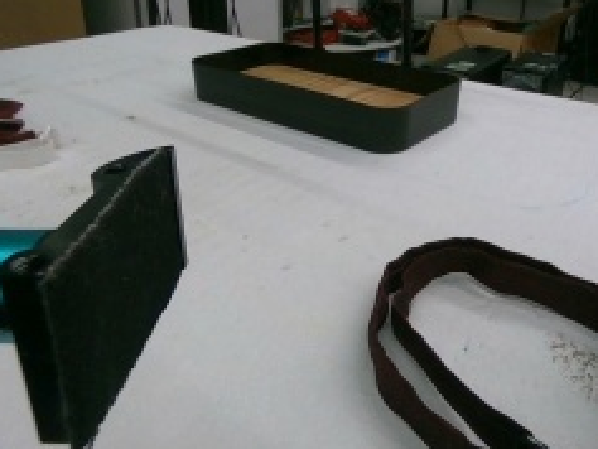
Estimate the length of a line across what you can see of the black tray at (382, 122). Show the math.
Real span ≈ 19.9 cm
Opposite edges: (196, 73), (454, 121)
Span in pixels = √((454 - 196)² + (121 - 73)²) = 262 px
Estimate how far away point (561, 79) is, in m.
1.88
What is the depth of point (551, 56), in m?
1.91
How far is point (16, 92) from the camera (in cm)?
44.9
